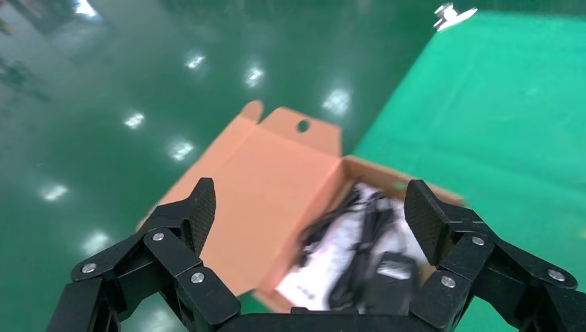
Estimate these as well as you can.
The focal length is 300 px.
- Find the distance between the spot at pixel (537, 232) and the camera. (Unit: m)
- 0.37 m
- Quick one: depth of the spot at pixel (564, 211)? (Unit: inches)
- 15 in
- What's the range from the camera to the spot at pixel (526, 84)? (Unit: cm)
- 49 cm
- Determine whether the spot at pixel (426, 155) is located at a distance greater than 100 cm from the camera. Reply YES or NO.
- NO
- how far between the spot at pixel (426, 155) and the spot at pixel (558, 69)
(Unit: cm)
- 27 cm
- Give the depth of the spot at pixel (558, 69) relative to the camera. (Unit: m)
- 0.49 m
